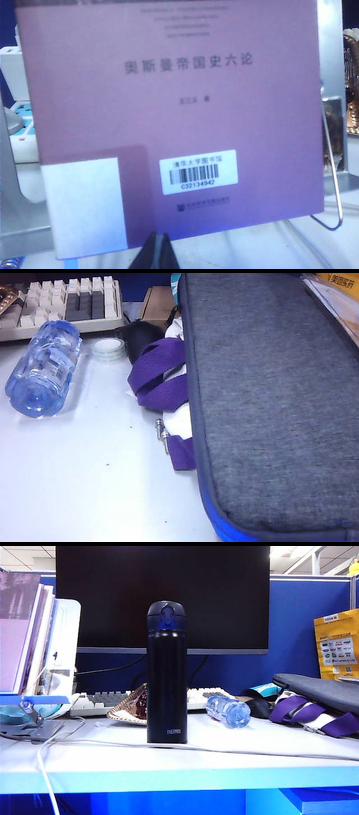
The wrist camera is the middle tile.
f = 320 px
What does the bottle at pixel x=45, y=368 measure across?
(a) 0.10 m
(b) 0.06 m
(b)
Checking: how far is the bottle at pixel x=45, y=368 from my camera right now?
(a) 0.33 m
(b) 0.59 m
(a)
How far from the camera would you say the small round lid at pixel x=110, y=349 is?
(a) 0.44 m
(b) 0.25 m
(a)
